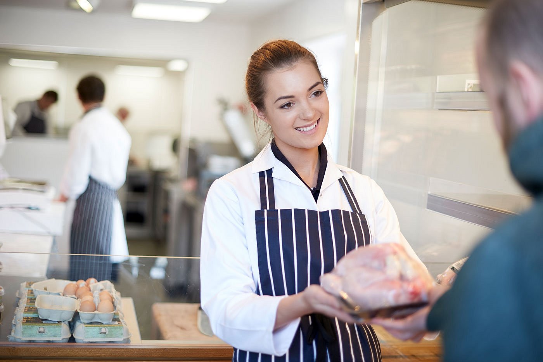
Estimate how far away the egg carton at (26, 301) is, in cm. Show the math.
Opposite edges: (18, 302), (35, 302)
Actual size ≈ 4.7 cm
Apparent size = 35 - 18 = 17 px
Focal length ≈ 550 px
Distance = focal length × actual size / apparent size = 550 × 4.7 / 17 = 152.1 cm
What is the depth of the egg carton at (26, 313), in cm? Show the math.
Opposite edges: (14, 312), (38, 312)
Actual size ≈ 6.3 cm
Apparent size = 38 - 14 = 24 px
Distance = focal length × actual size / apparent size = 550 × 6.3 / 24 = 144.4 cm
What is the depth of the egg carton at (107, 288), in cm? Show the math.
Opposite edges: (90, 287), (120, 293)
Actual size ≈ 8.9 cm
Apparent size = √((120 - 90)² + (293 - 287)²) = 31 px
Distance = focal length × actual size / apparent size = 550 × 8.9 / 31 = 157.9 cm
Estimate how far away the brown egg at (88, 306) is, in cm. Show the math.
Opposite edges: (79, 306), (95, 306)
Actual size ≈ 4.5 cm
Apparent size = 95 - 79 = 16 px
Distance = focal length × actual size / apparent size = 550 × 4.5 / 16 = 154.7 cm
